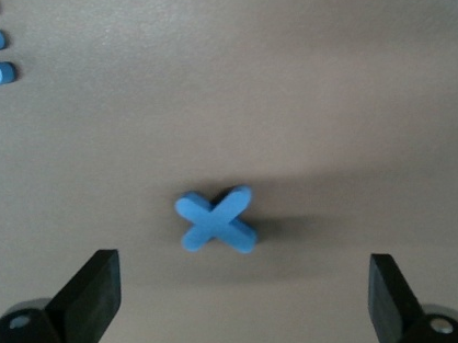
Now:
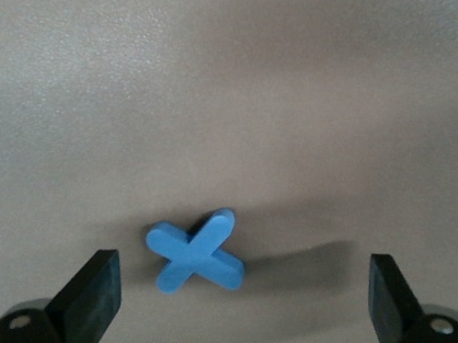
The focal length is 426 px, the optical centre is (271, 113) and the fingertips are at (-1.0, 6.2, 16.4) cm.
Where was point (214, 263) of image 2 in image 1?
[231, 230]
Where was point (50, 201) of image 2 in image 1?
[99, 166]
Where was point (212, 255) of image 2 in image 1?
[229, 224]
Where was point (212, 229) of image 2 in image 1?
[230, 202]
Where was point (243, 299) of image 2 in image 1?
[255, 259]
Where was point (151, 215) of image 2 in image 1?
[181, 185]
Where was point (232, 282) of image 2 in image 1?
[245, 246]
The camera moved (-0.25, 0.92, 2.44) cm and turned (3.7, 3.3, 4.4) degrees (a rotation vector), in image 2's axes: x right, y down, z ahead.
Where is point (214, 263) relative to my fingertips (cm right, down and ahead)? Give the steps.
Same point in image 1: (231, 230)
Lens distortion: small
Without the rotation = (231, 230) rotated by (-3.7, -3.3, -4.4) degrees = (215, 265)
Shift in y = 265 - 263 = 2 px, too small to triangulate
Depth: about 15.4 cm
Right of the camera = (x - centre x) * depth / focal length = (214 - 271) * 15.4 / 426 = -2.1 cm
Down from the camera = (y - centre y) * depth / focal length = (263 - 113) * 15.4 / 426 = 5.4 cm
Offset = (right, down, depth) - fingertips = (-2.1, 5.4, 15.4) - (-1.0, 6.2, 16.4) = (-1.1, -0.8, -1.0) cm
Between the fingers? yes
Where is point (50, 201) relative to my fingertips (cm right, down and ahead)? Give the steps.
Same point in image 1: (99, 166)
Lens distortion: small
Without the rotation = (99, 166) rotated by (-3.7, -3.3, -4.4) degrees = (73, 210)
Shift in x = 73 - 50 = 23 px
Pixels from centre = 73 - 271 = -198 px
Depth = (focal length * move right - pixels from centre * move ahead) / shift = (426 * (-0.25) - (-198) * 2.44) / 23 = (-106.5 - (-483.12)) / 23 = 376.62 / 23 = 16.4 cm
Right of the camera = (x - centre x) * depth / focal length = (50 - 271) * 16.4 / 426 = -8.5 cm
Down from the camera = (y - centre y) * depth / focal length = (201 - 113) * 16.4 / 426 = 3.4 cm
Offset = (right, down, depth) - fingertips = (-8.5, 3.4, 16.4) - (-1.0, 6.2, 16.4) = (-7.5, -2.8, 0.0) cm
Between the fingers? no
